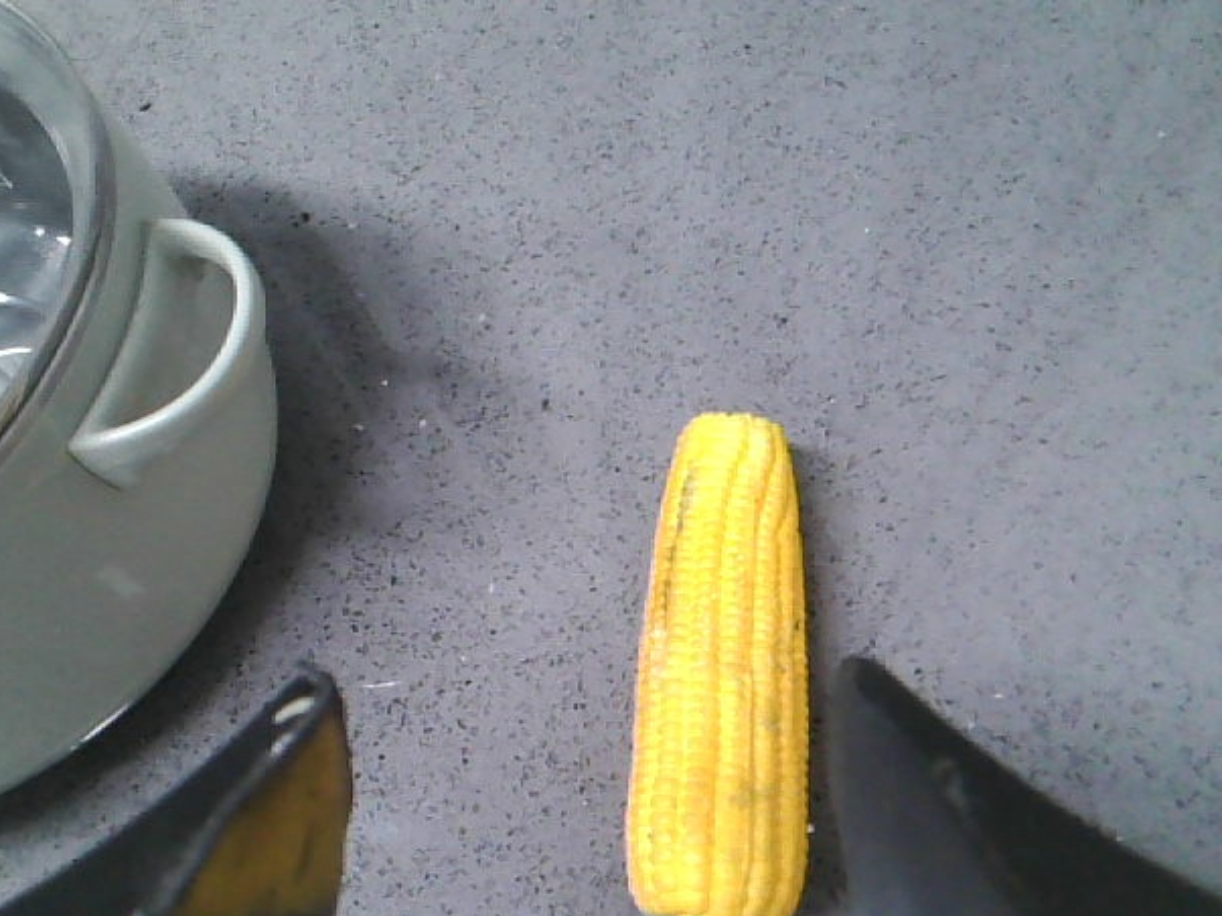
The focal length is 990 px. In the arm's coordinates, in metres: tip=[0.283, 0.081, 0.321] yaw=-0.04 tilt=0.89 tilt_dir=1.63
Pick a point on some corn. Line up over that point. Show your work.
Corn: pixel (720, 738)
Where the gripper would land: (667, 899)
Error right in the picture ≈ 0.017 m
Error up in the picture ≈ 0.039 m
Picture right, in the arm's axes = (cos(yaw), sin(yaw)) = (cos(-0.04), sin(-0.04)) = (0.999, -0.040)
Picture up, in the arm's axes = (-sin(yaw), cos(yaw)) = (0.040, 0.999)
Move = error right × picture right + error up × picture up = 0.017 × (0.999, -0.040) + 0.039 × (0.040, 0.999) = (0.019, 0.038) m
Goal = tip + move = (0.283, 0.081) + (0.019, 0.038) = (0.302, 0.119) m
Length of the move = √(0.019² + 0.038²) = 0.042 m
Lined up to begin with (within 0.02 m)? 0.042 ≥ 0.02, so no
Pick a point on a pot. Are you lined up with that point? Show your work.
Pot: pixel (102, 394)
Where the gripper would land: (667, 899)
Error right in the picture ≈ -0.130 m
Error up in the picture ≈ 0.114 m
Picture right, in the arm's axes = (cos(yaw), sin(yaw)) = (cos(-0.04), sin(-0.04)) = (0.999, -0.040)
Picture up, in the arm's axes = (-sin(yaw), cos(yaw)) = (0.040, 0.999)
Move = error right × picture right + error up × picture up = -0.130 × (0.999, -0.040) + 0.114 × (0.040, 0.999) = (-0.125, 0.119) m
Goal = tip + move = (0.283, 0.081) + (-0.125, 0.119) = (0.158, 0.200) m
Length of the move = √((-0.125)² + 0.119²) = 0.173 m
Lined up (within 0.02 m)? 0.173 ≥ 0.02, so no
